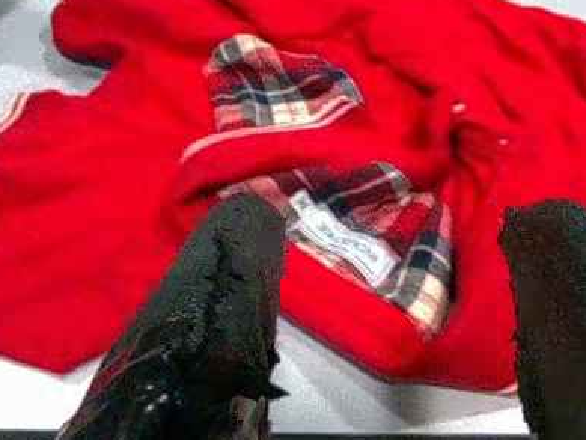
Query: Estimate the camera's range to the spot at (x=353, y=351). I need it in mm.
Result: Approx. 223 millimetres.
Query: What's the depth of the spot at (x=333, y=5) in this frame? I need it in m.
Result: Approx. 0.407 metres.
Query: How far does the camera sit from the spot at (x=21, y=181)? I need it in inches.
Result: Approx. 11.7 inches.
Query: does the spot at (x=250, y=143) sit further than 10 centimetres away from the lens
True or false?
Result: True.
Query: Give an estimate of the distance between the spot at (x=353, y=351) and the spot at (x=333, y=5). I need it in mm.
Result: Approx. 267 millimetres.
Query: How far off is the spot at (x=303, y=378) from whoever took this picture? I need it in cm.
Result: Approx. 22.8 centimetres.
